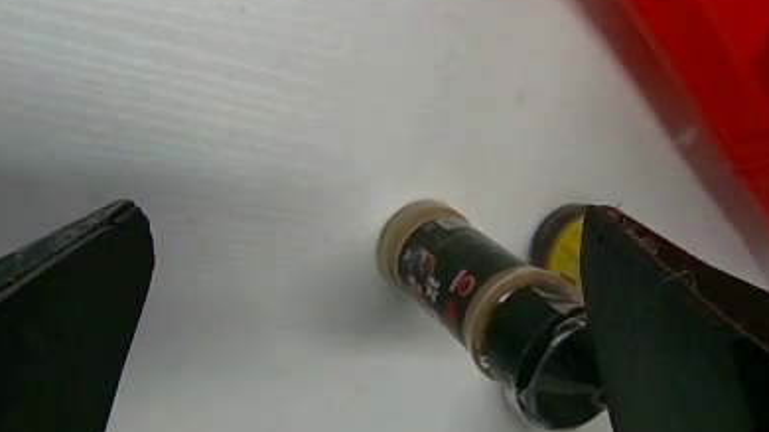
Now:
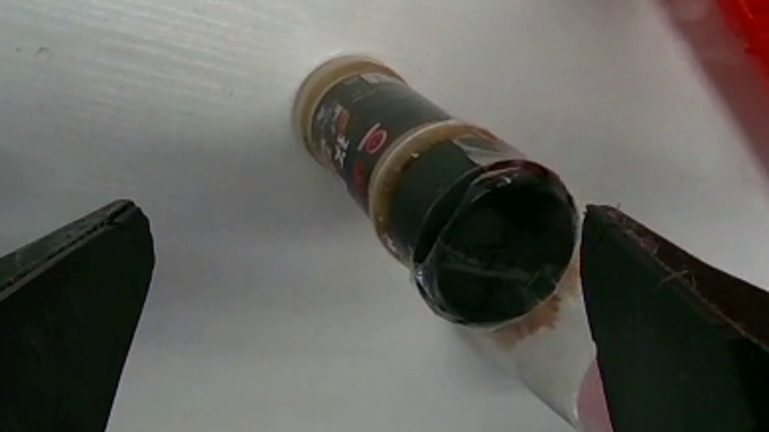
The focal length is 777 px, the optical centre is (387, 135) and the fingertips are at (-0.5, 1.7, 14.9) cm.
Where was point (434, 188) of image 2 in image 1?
[526, 328]
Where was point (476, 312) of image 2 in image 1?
[563, 422]
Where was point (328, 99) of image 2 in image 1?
[412, 243]
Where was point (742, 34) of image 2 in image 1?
[730, 161]
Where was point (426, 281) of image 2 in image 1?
[527, 401]
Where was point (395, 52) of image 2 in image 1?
[456, 194]
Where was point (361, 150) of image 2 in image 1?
[453, 291]
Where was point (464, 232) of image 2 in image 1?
[553, 362]
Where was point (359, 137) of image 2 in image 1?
[449, 279]
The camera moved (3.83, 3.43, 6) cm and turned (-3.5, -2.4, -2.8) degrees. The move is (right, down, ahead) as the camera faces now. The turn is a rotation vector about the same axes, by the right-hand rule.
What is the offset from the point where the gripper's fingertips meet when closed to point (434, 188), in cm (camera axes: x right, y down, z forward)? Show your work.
Match in image 1: (526, 328)
Lens distortion: small
Corrected for the turn = (526, 328) rotated by (3.5, 2.4, 2.8) degrees = (549, 287)
Disparity in x = 549 - 434 = 115 px
Pixels from centre = 549 - 387 = 162 px
Depth = (focal length * move right - pixels from centre * move ahead) / disparity = (777 * 3.83 - 162 * 6) / 115 = (2975.91 - 972) / 115 = 2003.91 / 115 = 17.4 cm
Right of the camera = (x - centre x) * depth / focal length = (434 - 387) * 17.4 / 777 = 1.1 cm
Down from the camera = (y - centre y) * depth / focal length = (188 - 135) * 17.4 / 777 = 1.2 cm
From the fingertips = (right, down, depth) - fingertips = (1.1, 1.2, 17.4) - (-0.5, 1.7, 14.9) = (1.6, -0.5, 2.5) cm
Would closing now pinch that exact spot? no
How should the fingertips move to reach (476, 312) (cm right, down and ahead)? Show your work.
Match in image 1: (563, 422)
Lens distortion: small
Corrected for the turn = (563, 422) rotated by (3.5, 2.4, 2.8) degrees = (581, 381)
Disparity in x = 581 - 476 = 105 px
Pixels from centre = 581 - 387 = 194 px
Depth = (focal length * move right - pixels from centre * move ahead) / disparity = (777 * 3.83 - 194 * 6) / 105 = (2975.91 - 1164) / 105 = 1811.91 / 105 = 17.3 cm
Right of the camera = (x - centre x) * depth / focal length = (476 - 387) * 17.3 / 777 = 2.0 cm
Down from the camera = (y - centre y) * depth / focal length = (312 - 135) * 17.3 / 777 = 3.9 cm
From the fingertips = (right, down, depth) - fingertips = (2.0, 3.9, 17.3) - (-0.5, 1.7, 14.9) = (2.5, 2.2, 2.4) cm
Would closing now pinch that exact spot? no
